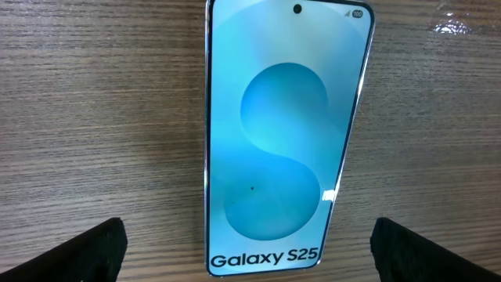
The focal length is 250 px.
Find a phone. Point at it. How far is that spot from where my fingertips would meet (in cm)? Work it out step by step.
Where the fingertips would meet: at (248, 231), depth ≈ 9.5 cm
Phone: at (287, 46), depth ≈ 10.3 cm
Ahead = object depth − fingertip depth = 10.3 − 9.5 = 0.8 cm
Right of the fingertips ≈ 1.6 cm
Down from the fingertips ≈ -7.2 cm
Straight-line distance = √(ahead² + right² + down²) = √(0.8² + 1.6² + (-7.2)²) = 7.4 cm
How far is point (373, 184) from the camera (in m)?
0.15
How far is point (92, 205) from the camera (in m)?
0.12
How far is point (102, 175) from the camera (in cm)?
11.7
